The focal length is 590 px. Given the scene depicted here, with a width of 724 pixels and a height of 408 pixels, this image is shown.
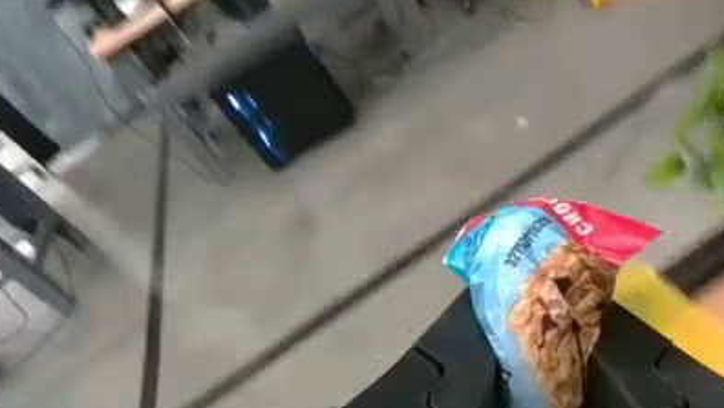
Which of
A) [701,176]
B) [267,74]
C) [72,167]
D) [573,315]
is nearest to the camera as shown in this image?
[573,315]

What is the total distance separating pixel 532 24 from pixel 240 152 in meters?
1.655

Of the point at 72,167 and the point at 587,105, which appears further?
the point at 72,167

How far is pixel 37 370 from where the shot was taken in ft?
8.744

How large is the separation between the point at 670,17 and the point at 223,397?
2.065m

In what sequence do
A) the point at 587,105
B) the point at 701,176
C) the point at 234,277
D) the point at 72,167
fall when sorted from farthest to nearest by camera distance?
the point at 72,167 > the point at 234,277 > the point at 587,105 > the point at 701,176

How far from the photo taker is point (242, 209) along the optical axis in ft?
9.144

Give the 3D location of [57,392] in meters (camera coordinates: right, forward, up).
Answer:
(-1.157, 2.454, -0.725)

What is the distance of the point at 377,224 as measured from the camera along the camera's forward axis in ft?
7.004

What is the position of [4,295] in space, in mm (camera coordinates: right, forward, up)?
(-1610, 2938, -416)

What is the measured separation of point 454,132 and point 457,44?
756 mm

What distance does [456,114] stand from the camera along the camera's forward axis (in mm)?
2408

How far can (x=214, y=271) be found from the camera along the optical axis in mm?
2507

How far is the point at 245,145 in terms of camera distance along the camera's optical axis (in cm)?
330.9

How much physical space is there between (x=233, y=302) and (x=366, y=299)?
626mm

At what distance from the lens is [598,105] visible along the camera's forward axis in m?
1.943

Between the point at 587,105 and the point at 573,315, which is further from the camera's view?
the point at 587,105

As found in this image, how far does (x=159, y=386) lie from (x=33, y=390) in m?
0.776

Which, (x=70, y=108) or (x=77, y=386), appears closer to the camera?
(x=77, y=386)

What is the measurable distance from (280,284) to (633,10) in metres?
1.755

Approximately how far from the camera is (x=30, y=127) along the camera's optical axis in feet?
15.233

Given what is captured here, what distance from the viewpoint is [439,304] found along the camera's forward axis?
5.494 ft

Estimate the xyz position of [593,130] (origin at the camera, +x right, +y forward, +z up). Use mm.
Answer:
(759, 1858, 241)
